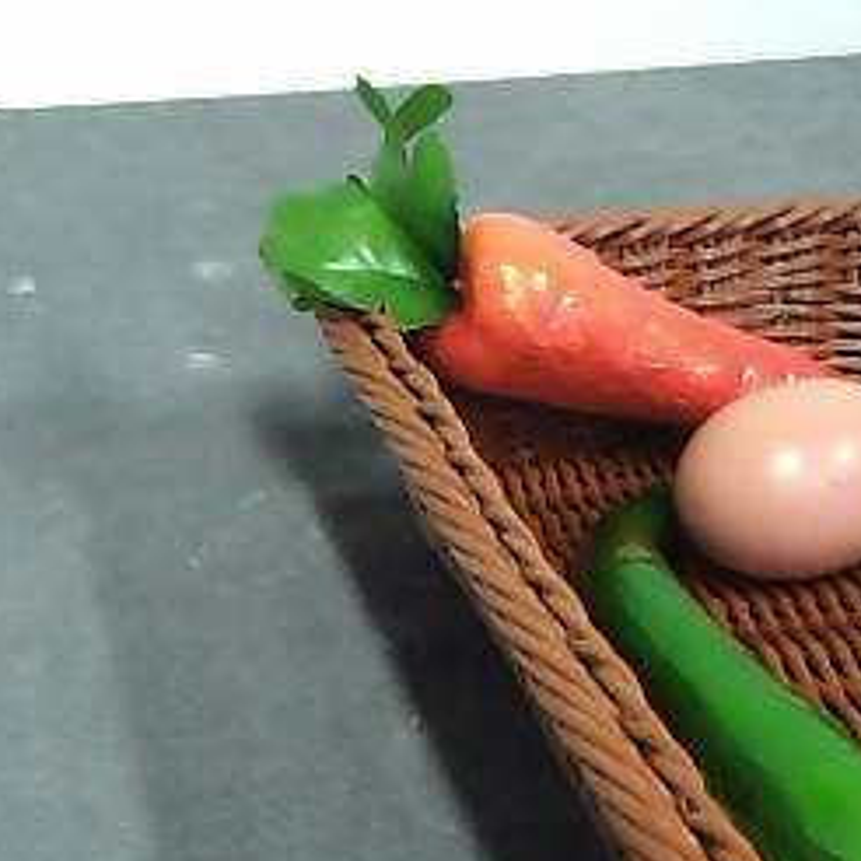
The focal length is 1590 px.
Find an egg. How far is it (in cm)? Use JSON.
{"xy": [799, 481], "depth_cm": 35.2}
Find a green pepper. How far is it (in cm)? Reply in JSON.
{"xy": [859, 848], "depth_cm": 26.0}
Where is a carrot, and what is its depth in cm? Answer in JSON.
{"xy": [519, 309], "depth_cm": 37.6}
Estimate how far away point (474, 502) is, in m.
0.303
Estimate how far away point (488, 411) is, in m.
0.425
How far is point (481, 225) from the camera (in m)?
0.383
